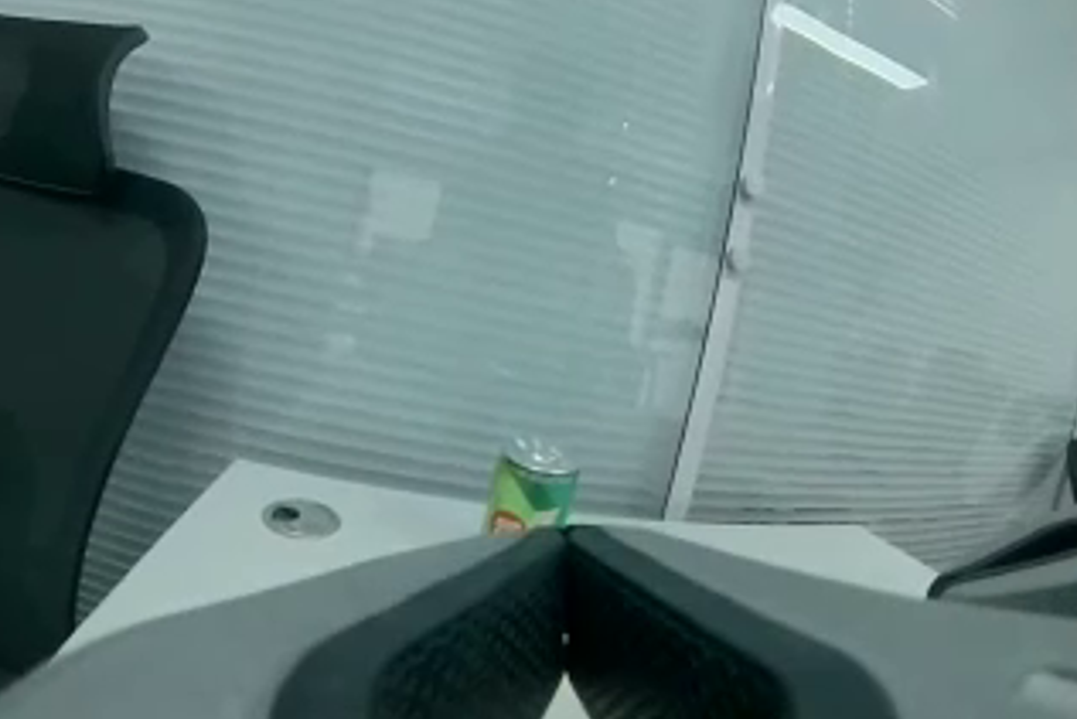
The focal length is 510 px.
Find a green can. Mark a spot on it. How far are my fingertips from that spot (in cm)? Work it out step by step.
Where the fingertips would meet: at (604, 523), depth ≈ 11.0 cm
Green can: at (536, 485), depth ≈ 36.6 cm
Forward = object depth − fingertip depth = 36.6 − 11.0 = 25.6 cm
Right of the fingertips ≈ -3.2 cm
Down from the fingertips ≈ 9.4 cm
Straight-line distance = √(forward² + right² + down²) = √(25.6² + (-3.2)² + 9.4²) = 27.5 cm
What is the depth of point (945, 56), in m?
0.74
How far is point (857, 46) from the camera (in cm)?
68.7
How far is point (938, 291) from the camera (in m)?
0.75
